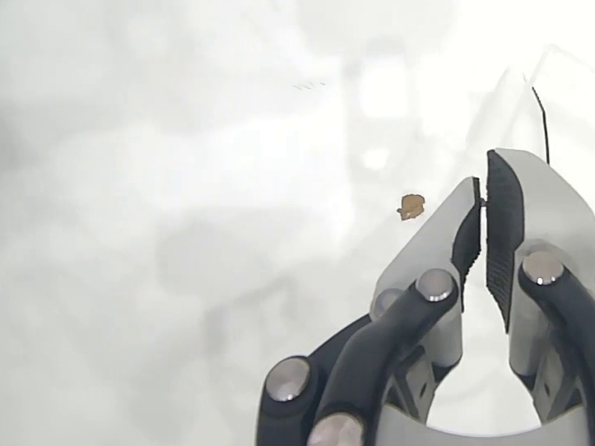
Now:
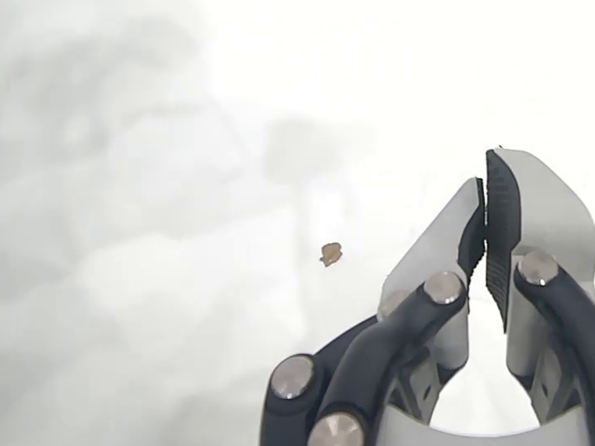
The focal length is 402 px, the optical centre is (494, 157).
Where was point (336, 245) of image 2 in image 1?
[419, 198]
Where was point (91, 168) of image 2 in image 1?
[144, 32]
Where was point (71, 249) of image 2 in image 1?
[113, 128]
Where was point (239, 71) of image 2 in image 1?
out of view
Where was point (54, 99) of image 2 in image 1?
out of view
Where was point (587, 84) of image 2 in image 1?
out of view
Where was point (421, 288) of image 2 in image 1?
on the gripper
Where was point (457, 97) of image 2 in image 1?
out of view
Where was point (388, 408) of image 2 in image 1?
on the gripper
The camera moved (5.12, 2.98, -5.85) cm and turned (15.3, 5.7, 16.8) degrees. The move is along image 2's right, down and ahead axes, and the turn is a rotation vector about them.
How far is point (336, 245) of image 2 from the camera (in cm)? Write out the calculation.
In image 1: (419, 198)
Lens distortion: small
Corrected for the turn = (419, 198) rotated by (-15.3, -5.7, -16.8) degrees = (403, 342)
Parallax in y = 342 - 245 = 97 px
Pixels from centre = 342 - 157 = 185 px
Depth = (focal length × move down - pixels from centre × move ahead) / parallax = (402 × 2.98 - 185 × (-5.85)) / 97 = (1197.96 - (-1082.25)) / 97 = 2280.21 / 97 = 23.5 cm
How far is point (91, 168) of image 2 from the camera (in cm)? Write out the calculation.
In image 1: (144, 32)
Lens distortion: too large to triangulate
Depth by eye ≈ 20.4 cm
